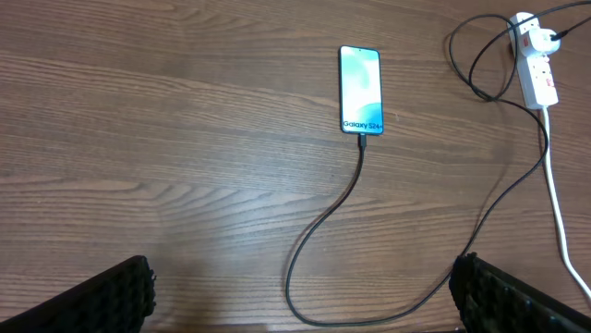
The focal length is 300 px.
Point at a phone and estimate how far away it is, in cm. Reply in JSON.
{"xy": [362, 111], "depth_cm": 50.7}
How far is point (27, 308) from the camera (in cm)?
35.5
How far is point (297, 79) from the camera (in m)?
0.496
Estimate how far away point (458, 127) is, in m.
0.560
